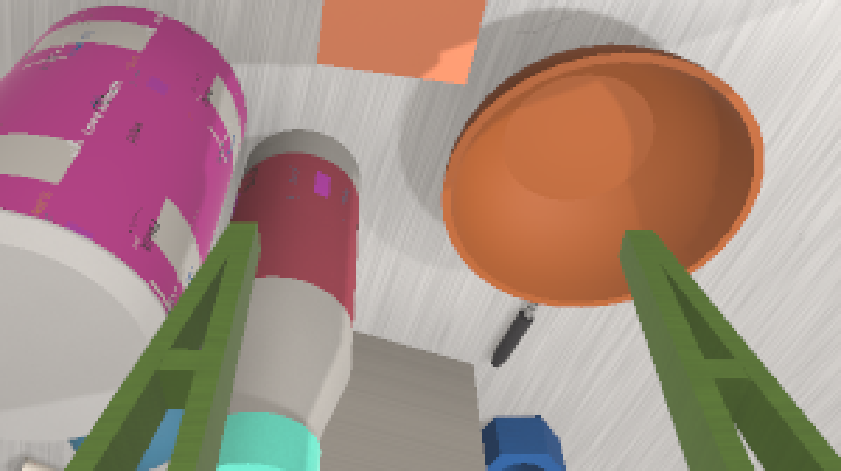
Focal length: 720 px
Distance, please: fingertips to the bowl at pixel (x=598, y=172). ~15.6 centimetres
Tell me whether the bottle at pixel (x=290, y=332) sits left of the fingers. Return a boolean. True
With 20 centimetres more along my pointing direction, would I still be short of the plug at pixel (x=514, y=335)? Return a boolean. False
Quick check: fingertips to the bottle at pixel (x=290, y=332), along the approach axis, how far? ~3.0 centimetres
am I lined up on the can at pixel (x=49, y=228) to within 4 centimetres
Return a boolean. False
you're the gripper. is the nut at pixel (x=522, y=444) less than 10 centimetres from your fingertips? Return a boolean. False
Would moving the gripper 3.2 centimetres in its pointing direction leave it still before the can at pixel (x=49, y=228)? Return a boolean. False
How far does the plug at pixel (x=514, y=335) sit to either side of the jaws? Right by 4.4 centimetres
